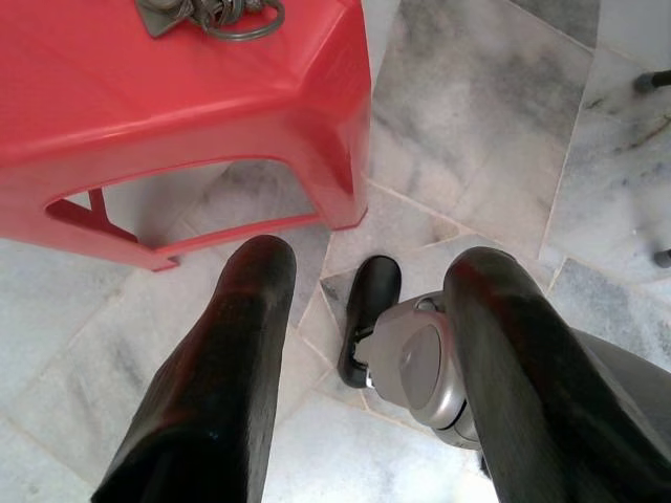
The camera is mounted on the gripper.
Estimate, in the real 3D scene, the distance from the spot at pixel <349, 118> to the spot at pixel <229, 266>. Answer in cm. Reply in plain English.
Around 18.0 cm.

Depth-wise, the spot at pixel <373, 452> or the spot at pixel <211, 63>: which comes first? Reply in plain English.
Pretty sure it's the spot at pixel <211, 63>.

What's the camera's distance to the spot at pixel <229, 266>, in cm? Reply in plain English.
The spot at pixel <229, 266> sits about 9.5 cm away.

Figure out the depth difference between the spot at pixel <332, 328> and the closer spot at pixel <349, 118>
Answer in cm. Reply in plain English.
39.2 cm farther.

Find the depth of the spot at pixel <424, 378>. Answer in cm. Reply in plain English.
27.5 cm from the camera.

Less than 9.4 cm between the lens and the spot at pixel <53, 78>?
nope

